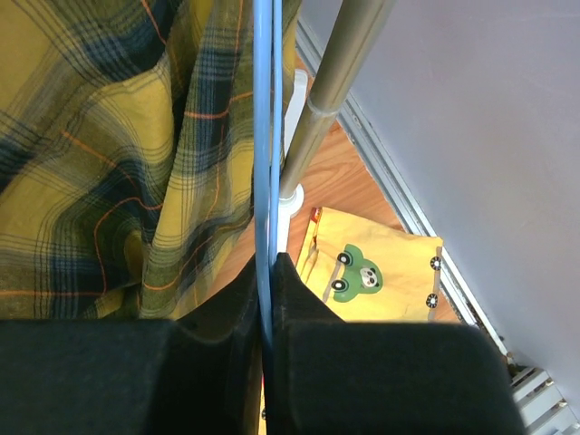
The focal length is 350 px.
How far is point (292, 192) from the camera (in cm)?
41.6
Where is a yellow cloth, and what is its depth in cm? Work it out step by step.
Pixel: (372, 271)
Edge pixels: (300, 254), (438, 291)
Size in the image = sqrt((438 - 300)**2 + (291 - 254)**2) = 143 px
Real size ~ 18.2 cm
Depth = focal length * real size / size in the image = 350 * 18.2 / 143 = 44.5 cm
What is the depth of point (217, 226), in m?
0.309
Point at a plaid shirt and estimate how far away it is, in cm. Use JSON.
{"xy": [128, 131], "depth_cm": 20.3}
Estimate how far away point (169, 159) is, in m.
0.224
